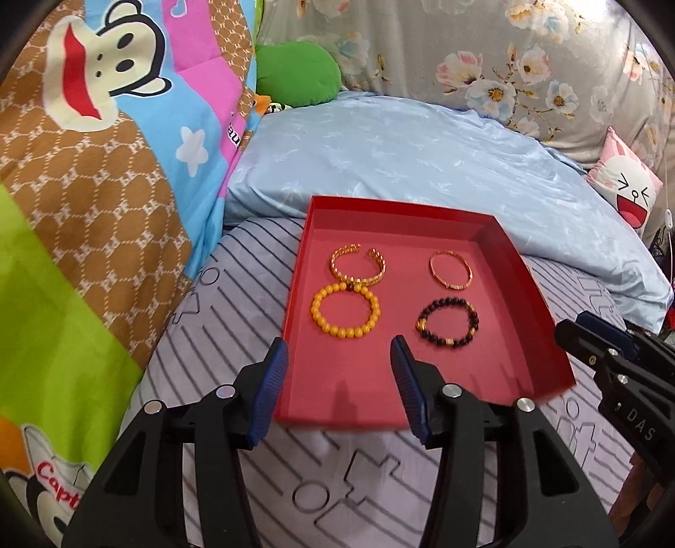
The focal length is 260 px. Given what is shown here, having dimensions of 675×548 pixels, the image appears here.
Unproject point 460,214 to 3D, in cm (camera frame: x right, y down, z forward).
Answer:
(15.5, -7.5, 29.5)

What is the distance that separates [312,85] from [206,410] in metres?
0.90

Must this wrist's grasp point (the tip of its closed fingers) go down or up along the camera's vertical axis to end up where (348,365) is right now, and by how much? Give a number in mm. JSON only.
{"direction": "down", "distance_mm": 41}

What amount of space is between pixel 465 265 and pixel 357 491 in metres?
0.27

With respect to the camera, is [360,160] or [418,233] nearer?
[418,233]

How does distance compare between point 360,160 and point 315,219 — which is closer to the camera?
point 315,219

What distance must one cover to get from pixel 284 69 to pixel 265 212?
62.6cm

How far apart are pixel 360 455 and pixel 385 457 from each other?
1.9cm

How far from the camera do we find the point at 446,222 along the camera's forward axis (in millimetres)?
306

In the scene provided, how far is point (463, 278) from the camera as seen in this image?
0.28m

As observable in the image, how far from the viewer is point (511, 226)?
31.0 cm

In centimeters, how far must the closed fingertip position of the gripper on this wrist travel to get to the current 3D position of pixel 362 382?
8.5

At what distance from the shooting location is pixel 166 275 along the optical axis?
22.2cm

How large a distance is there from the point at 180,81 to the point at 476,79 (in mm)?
1004

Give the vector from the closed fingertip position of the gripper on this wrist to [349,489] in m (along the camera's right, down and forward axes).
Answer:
(0.009, 0.116, 0.005)

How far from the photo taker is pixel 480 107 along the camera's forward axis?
2.552 ft

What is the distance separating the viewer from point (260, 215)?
34.8cm

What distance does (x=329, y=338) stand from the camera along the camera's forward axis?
0.724ft

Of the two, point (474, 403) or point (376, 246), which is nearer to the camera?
point (474, 403)

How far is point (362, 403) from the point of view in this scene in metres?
0.18

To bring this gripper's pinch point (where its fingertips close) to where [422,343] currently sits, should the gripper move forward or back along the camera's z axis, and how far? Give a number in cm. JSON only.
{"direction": "forward", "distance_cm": 8.9}

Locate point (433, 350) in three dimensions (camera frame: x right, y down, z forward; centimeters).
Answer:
(8.6, 6.8, 21.5)

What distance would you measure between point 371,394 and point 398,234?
20.4 centimetres

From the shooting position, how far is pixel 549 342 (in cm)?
17.7

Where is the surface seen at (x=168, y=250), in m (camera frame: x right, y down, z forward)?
(-0.172, -0.025, 0.225)

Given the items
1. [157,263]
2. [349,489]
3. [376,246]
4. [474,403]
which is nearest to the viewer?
[474,403]

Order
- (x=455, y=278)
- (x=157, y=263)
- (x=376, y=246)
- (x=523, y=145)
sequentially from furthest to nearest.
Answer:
(x=523, y=145)
(x=376, y=246)
(x=455, y=278)
(x=157, y=263)
